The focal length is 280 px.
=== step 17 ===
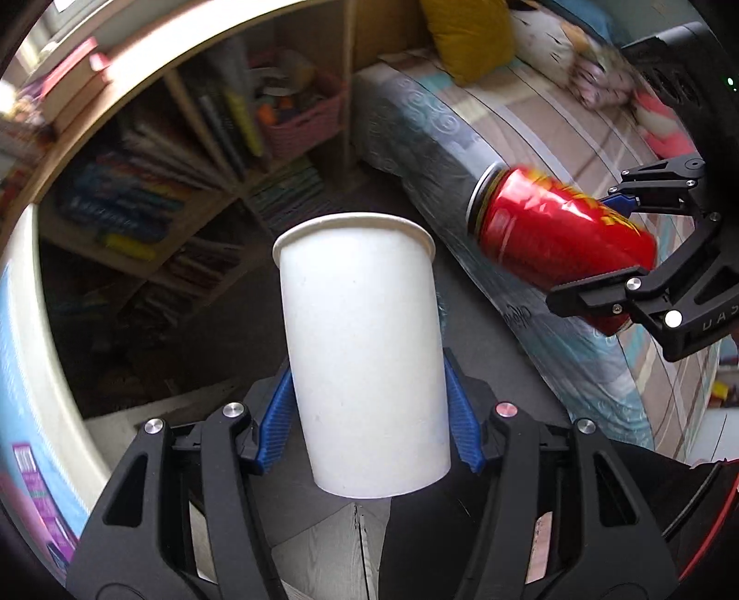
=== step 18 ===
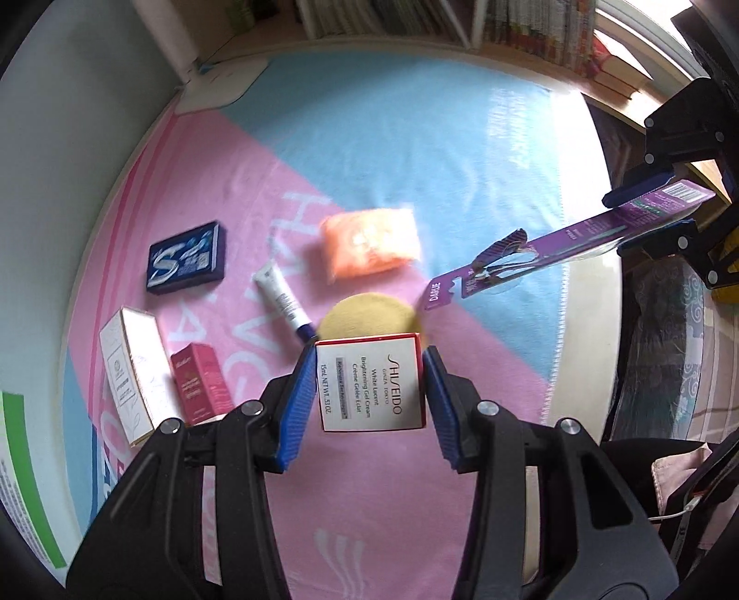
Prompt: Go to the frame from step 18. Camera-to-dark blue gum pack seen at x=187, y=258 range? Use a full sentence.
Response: The dark blue gum pack seen at x=187, y=258 appears at a camera distance of 203 mm.

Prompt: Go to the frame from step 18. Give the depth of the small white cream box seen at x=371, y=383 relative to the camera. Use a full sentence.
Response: The depth of the small white cream box seen at x=371, y=383 is 103 mm.

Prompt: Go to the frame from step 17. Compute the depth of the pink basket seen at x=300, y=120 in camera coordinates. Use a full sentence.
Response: The pink basket seen at x=300, y=120 appears at a camera distance of 441 mm.

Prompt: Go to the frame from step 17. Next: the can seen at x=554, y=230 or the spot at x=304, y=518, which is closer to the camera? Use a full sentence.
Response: When the can seen at x=554, y=230 and the spot at x=304, y=518 are compared by distance to the camera, the closer is the can seen at x=554, y=230.

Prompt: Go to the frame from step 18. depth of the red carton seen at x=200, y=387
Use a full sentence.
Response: The camera sees the red carton seen at x=200, y=387 at a depth of 165 mm.

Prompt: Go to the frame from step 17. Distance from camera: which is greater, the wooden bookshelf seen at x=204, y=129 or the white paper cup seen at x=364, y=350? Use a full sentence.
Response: Between the wooden bookshelf seen at x=204, y=129 and the white paper cup seen at x=364, y=350, the object deeper in the scene is the wooden bookshelf.

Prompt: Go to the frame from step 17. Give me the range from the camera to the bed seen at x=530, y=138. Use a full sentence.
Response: The depth of the bed seen at x=530, y=138 is 527 mm.

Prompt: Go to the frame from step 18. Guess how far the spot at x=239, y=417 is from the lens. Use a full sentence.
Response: Seen from the camera, the spot at x=239, y=417 lies at a depth of 69 mm.

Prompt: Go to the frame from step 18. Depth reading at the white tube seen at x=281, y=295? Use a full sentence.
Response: The white tube seen at x=281, y=295 is at a depth of 199 mm.

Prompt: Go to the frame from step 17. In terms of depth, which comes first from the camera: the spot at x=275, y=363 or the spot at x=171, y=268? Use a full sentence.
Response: Of the spot at x=275, y=363 and the spot at x=171, y=268, the shallower in depth is the spot at x=171, y=268.

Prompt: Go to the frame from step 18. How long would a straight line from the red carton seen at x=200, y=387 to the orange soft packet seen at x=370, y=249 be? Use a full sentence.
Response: The 3D distance between the red carton seen at x=200, y=387 and the orange soft packet seen at x=370, y=249 comes to 155 mm.

